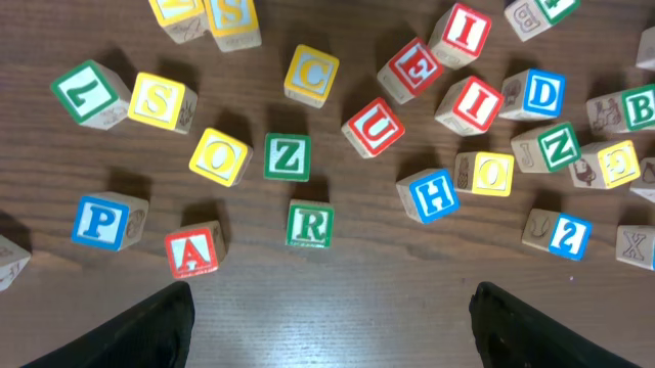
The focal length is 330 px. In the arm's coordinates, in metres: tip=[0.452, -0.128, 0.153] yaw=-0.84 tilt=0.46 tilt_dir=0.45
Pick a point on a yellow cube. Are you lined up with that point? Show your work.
Yellow cube: at (314, 65)
Where the gripper would land: (302, 231)
Error right in the image ≈ 0.008 m
Error up in the image ≈ 0.109 m
Image right, in the arm's axes = (cos(yaw), sin(yaw)) = (cos(-0.84), sin(-0.84)) = (0.667, -0.745)
Image up, in the arm's axes = (-sin(yaw), cos(yaw)) = (0.745, 0.667)
Move = error right × image right + error up × image up = 0.008 × (0.667, -0.745) + 0.109 × (0.745, 0.667) = (0.087, 0.067) m
Goal = tip + move = (0.452, -0.128) + (0.087, 0.067) = (0.539, -0.061) m
Distance to move = √(0.087² + 0.067²) = 0.110 m
Lined up (within 0.02 m)? 0.110 ≥ 0.02, so no
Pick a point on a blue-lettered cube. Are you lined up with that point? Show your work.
Blue-lettered cube: at (110, 219)
Where the gripper would land: (302, 231)
Error right in the image ≈ -0.120 m
Error up in the image ≈ 0.008 m
Image right, in the arm's axes = (cos(yaw), sin(yaw)) = (cos(-0.84), sin(-0.84)) = (0.667, -0.745)
Image up, in the arm's axes = (-sin(yaw), cos(yaw)) = (0.745, 0.667)
Move = error right × image right + error up × image up = -0.120 × (0.667, -0.745) + 0.008 × (0.745, 0.667) = (-0.074, 0.095) m
Goal = tip + move = (0.452, -0.128) + (-0.074, 0.095) = (0.378, -0.033) m
Distance to move = √((-0.074)² + 0.095²) = 0.120 m
Lined up (within 0.02 m)? 0.120 ≥ 0.02, so no
